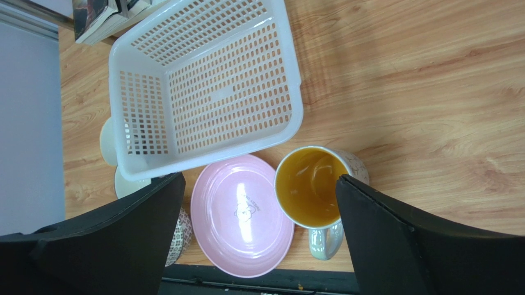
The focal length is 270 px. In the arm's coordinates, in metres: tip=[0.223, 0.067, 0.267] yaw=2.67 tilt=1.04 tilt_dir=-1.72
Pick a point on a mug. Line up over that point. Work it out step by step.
Mug: at (310, 169)
Where the gripper would land: (347, 170)
Error right in the image ≈ -0.046 m
Error up in the image ≈ 0.002 m
Image right, in the arm's axes = (cos(yaw), sin(yaw)) = (cos(2.67), sin(2.67)) = (-0.891, 0.454)
Image up, in the arm's axes = (-sin(yaw), cos(yaw)) = (-0.454, -0.891)
Move = error right × image right + error up × image up = -0.046 × (-0.891, 0.454) + 0.002 × (-0.454, -0.891) = (0.040, -0.023) m
New position = tip + move = (0.223, 0.067) + (0.040, -0.023) = (0.263, 0.044) m
Distance to move = √(0.040² + (-0.023)²) = 0.046 m
Lined up before moving (within 0.02 m)? 0.046 ≥ 0.02, so no
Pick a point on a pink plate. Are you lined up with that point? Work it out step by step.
Pink plate: at (243, 226)
Where the gripper would land: (347, 170)
Error right in the image ≈ -0.177 m
Error up in the image ≈ -0.096 m
Image right, in the arm's axes = (cos(yaw), sin(yaw)) = (cos(2.67), sin(2.67)) = (-0.891, 0.454)
Image up, in the arm's axes = (-sin(yaw), cos(yaw)) = (-0.454, -0.891)
Move = error right × image right + error up × image up = -0.177 × (-0.891, 0.454) + (-0.096) × (-0.454, -0.891) = (0.201, 0.005) m
New position = tip + move = (0.223, 0.067) + (0.201, 0.005) = (0.424, 0.072) m
Distance to move = √(0.201² + 0.005²) = 0.201 m
Lined up (within 0.02 m)? 0.201 ≥ 0.02, so no
